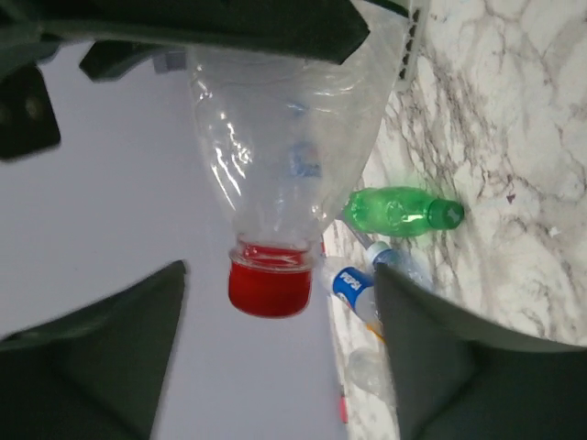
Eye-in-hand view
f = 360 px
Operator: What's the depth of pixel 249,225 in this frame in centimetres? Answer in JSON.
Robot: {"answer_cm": 12.3}
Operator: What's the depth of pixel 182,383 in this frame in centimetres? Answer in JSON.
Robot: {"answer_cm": 71.2}
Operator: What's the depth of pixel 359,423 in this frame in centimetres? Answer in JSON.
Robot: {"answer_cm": 69.0}
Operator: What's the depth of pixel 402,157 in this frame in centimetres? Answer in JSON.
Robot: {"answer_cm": 45.7}
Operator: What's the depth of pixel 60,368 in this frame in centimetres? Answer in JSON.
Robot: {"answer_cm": 7.0}
